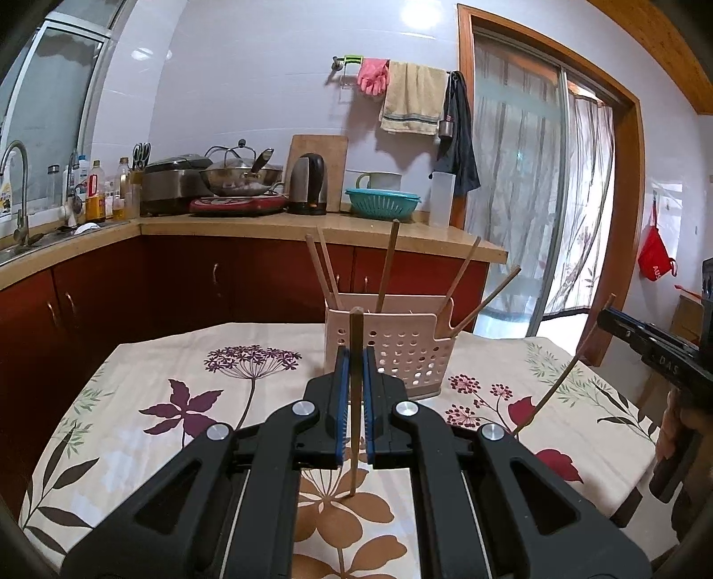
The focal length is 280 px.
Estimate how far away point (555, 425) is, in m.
0.31
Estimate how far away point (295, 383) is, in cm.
39.4
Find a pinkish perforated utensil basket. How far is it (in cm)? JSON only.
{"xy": [409, 338], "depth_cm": 33.9}
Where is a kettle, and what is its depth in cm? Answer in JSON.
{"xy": [308, 177], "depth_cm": 89.6}
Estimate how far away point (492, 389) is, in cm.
40.7
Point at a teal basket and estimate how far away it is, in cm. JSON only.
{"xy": [374, 204], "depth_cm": 94.8}
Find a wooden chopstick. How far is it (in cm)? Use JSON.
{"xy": [379, 304], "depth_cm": 31.6}
